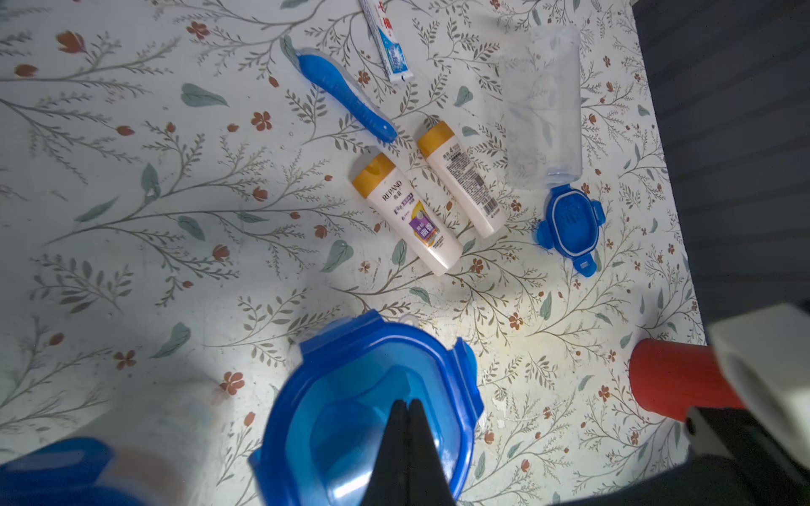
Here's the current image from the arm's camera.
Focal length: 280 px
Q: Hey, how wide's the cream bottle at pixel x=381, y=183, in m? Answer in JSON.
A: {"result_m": 0.038}
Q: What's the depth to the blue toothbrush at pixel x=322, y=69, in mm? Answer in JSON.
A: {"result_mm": 248}
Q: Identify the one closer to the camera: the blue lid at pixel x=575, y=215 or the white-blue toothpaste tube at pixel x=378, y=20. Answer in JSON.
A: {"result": "white-blue toothpaste tube"}
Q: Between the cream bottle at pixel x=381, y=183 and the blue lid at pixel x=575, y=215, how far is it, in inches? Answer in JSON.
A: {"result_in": 10.8}
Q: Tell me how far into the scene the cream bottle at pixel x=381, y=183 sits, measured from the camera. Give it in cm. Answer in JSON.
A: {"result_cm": 25.1}
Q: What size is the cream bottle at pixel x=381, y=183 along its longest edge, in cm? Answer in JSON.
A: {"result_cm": 11.7}
